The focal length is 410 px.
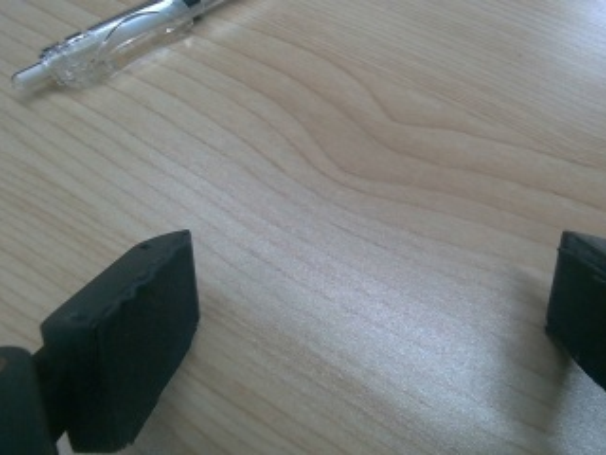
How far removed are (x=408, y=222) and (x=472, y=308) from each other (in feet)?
0.09

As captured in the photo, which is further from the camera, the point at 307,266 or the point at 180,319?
the point at 307,266

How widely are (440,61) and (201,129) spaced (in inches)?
3.29

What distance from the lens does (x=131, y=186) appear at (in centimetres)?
12.3

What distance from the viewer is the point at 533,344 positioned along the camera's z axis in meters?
0.09

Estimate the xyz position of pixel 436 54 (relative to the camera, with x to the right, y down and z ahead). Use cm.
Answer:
(4.7, -6.1, 14.0)

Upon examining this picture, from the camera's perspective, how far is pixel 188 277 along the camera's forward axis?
0.09m

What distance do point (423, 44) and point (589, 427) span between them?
0.410 feet

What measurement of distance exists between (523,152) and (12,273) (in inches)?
5.75

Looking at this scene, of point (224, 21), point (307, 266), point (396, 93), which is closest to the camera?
point (307, 266)

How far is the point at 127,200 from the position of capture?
0.12 meters

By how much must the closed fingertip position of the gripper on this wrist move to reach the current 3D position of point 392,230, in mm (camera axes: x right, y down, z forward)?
(6, -6, -1)

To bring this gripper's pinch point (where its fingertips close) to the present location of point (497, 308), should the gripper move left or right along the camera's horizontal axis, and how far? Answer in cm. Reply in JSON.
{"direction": "right", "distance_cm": 3.0}

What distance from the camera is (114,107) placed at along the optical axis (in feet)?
0.45

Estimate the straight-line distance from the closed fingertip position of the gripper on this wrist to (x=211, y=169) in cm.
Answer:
5.2

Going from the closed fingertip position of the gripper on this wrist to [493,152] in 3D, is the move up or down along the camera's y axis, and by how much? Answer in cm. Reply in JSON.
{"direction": "up", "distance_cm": 2.9}

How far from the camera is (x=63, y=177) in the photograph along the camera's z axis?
4.99 inches

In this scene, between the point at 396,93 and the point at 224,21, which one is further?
the point at 224,21

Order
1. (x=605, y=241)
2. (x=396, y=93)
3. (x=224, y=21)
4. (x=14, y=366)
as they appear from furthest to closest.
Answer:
1. (x=224, y=21)
2. (x=396, y=93)
3. (x=605, y=241)
4. (x=14, y=366)

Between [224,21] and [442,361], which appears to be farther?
[224,21]

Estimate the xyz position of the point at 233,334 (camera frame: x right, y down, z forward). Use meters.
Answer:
(-0.016, 0.026, 0.101)

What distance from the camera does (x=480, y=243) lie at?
106 mm

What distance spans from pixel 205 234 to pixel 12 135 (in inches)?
2.93

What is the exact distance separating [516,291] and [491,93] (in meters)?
0.07

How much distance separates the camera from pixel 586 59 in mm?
134

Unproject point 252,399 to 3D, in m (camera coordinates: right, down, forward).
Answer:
(-0.011, 0.039, 0.094)

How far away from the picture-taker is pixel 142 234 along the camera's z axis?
0.379 ft
